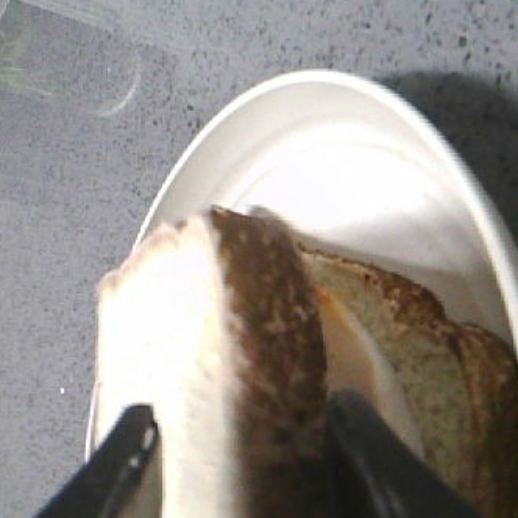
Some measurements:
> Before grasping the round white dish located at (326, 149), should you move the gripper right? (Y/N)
Y
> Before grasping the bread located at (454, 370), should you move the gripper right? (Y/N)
Y
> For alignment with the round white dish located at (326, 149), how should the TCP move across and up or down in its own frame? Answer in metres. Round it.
Move 0.02 metres to the right and 0.02 metres up.
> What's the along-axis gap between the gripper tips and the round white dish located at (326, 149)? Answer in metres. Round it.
0.11 metres.
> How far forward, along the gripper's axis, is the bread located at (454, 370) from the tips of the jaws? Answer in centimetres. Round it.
Roughly 3 centimetres ahead of the tips.
